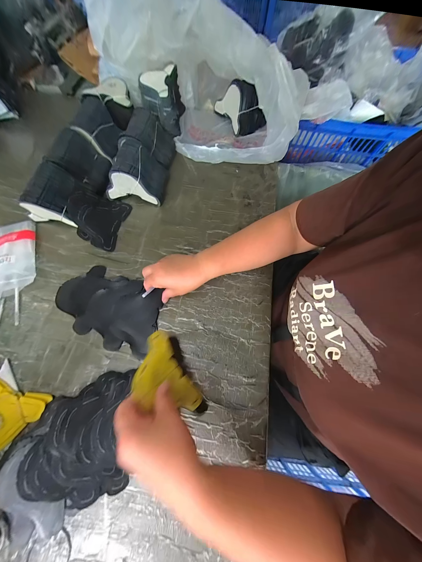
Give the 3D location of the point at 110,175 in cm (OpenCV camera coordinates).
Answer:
(-22.0, -23.1, 40.5)

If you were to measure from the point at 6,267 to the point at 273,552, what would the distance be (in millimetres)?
595

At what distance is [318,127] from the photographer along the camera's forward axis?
22.84 inches

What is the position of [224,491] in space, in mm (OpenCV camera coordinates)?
(14, 219, 192)

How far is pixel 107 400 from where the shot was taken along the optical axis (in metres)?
0.30

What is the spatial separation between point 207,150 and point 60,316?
1.734 ft

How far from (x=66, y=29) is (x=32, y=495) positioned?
47.39 inches

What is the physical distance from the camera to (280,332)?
375 millimetres

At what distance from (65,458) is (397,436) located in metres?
0.40

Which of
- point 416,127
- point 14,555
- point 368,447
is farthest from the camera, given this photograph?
point 416,127

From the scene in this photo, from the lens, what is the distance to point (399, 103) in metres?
0.57

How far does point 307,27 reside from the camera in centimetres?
55.9

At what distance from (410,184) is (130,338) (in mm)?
443

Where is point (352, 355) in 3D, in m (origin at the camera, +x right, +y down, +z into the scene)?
(0.158, 0.083, 0.206)

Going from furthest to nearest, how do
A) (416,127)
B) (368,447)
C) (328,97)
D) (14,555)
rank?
(416,127)
(328,97)
(14,555)
(368,447)

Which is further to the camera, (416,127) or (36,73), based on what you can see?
(36,73)

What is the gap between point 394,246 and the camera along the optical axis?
184 mm

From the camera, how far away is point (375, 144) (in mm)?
601

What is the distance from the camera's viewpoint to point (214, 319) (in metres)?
0.37

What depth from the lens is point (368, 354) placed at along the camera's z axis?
195 mm

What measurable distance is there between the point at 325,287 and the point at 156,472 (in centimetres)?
27.8

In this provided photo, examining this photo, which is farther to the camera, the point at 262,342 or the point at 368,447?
the point at 262,342

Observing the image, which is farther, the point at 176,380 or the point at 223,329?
the point at 223,329
